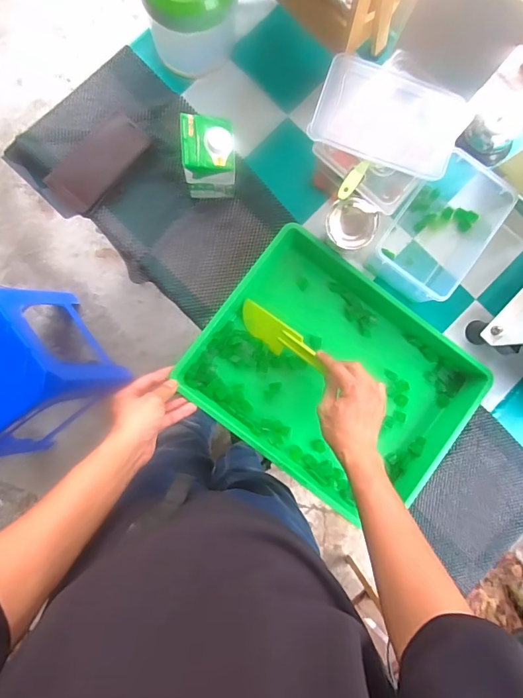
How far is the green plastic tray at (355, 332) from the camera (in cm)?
65.8
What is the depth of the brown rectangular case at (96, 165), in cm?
66.9
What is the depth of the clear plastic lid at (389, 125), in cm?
59.9
